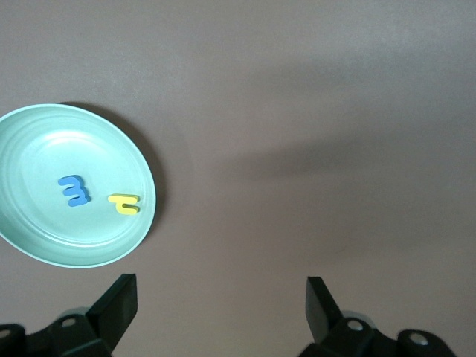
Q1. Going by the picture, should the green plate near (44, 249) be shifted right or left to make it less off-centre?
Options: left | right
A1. right

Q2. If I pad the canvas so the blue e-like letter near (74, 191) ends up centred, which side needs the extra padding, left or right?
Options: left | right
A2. left

